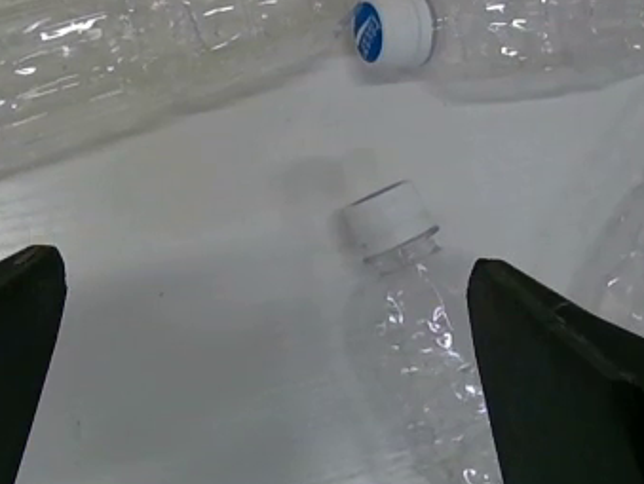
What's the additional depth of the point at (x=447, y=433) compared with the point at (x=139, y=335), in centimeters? 4.8 cm.
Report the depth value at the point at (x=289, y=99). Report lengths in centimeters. 31.5 cm.
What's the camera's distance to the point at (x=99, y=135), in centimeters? 28.3 cm.
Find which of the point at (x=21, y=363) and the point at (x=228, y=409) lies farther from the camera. The point at (x=228, y=409).
